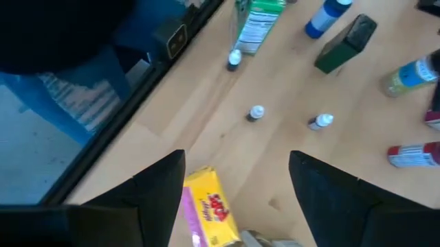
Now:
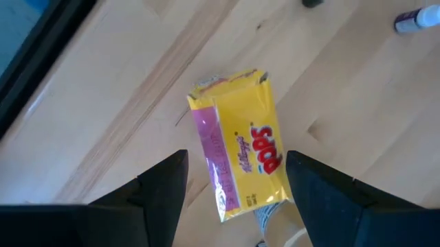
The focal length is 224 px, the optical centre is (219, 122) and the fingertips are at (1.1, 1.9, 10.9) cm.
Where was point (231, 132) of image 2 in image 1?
[198, 199]
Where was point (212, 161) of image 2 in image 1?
[189, 217]
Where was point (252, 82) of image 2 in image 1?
[207, 172]
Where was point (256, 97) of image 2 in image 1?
[209, 178]
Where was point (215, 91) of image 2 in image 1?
[190, 178]
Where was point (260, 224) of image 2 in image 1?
out of view
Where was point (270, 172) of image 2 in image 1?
[222, 220]
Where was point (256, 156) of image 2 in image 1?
[212, 211]
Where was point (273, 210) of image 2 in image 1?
out of view
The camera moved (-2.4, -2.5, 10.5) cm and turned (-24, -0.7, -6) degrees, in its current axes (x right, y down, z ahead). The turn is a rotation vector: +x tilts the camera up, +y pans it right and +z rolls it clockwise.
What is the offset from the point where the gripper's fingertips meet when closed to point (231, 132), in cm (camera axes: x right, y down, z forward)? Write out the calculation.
In image 1: (198, 199)
Lens distortion: small
Without the rotation = (198, 199) rotated by (24, 0.7, 6) degrees = (199, 100)
Parallax in x = 199 - 231 = -32 px
Pixels from centre = 199 - 219 = -20 px
Depth = (focal length · move right - pixels from centre · move ahead) / parallax = (224 · (-2.4) - (-20) · 10.5) / (-32) = (-537.6 - (-210)) / (-32) = -327.6 / (-32) = 10.2 cm
Right of the camera = (x - centre x) · depth / focal length = (231 - 219) · 10.2 / 224 = 0.5 cm
Down from the camera = (y - centre y) · depth / focal length = (132 - 122) · 10.2 / 224 = 0.5 cm
From the fingertips = (right, down, depth) - fingertips = (0.5, 0.5, 10.2) - (1.1, 1.9, 10.9) = (-0.6, -1.4, -0.7) cm
Would closing now pinch that exact spot? maybe
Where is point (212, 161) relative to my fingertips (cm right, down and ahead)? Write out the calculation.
In image 1: (189, 217)
Lens distortion: small
Without the rotation = (189, 217) rotated by (24, 0.7, 6) degrees = (190, 115)
Parallax in y = 115 - 161 = -46 px
Pixels from centre = 115 - 122 = -7 px
Depth = (focal length · move down - pixels from centre · move ahead) / parallax = (224 · (-2.5) - (-7) · 10.5) / (-46) = (-560 - (-73.5)) / (-46) = -486.5 / (-46) = 10.6 cm
Right of the camera = (x - centre x) · depth / focal length = (212 - 219) · 10.6 / 224 = -0.3 cm
Down from the camera = (y - centre y) · depth / focal length = (161 - 122) · 10.6 / 224 = 1.8 cm
From the fingertips = (right, down, depth) - fingertips = (-0.3, 1.8, 10.6) - (1.1, 1.9, 10.9) = (-1.4, -0.1, -0.3) cm
Would closing now pinch that exact spot? yes
